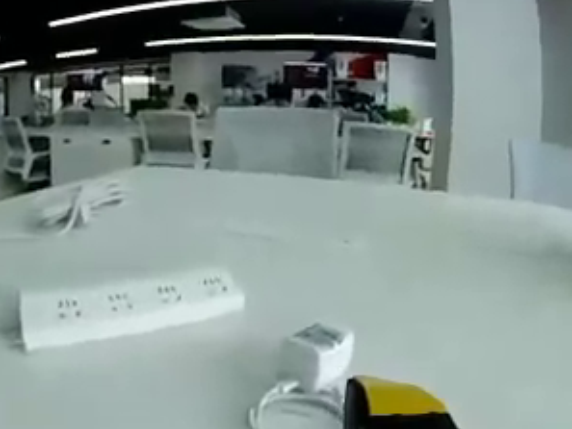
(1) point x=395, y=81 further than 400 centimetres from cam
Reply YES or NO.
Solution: YES
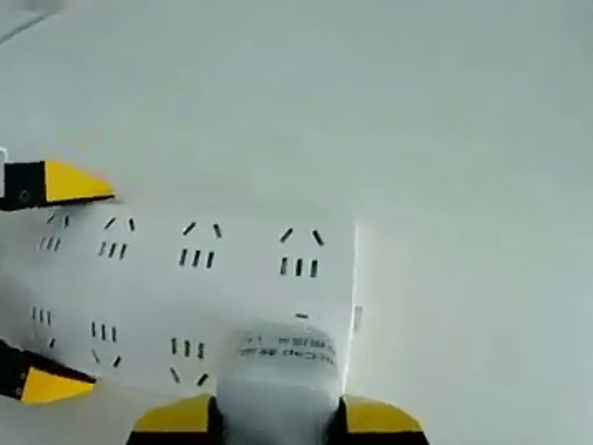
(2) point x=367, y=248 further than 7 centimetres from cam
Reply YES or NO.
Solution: YES
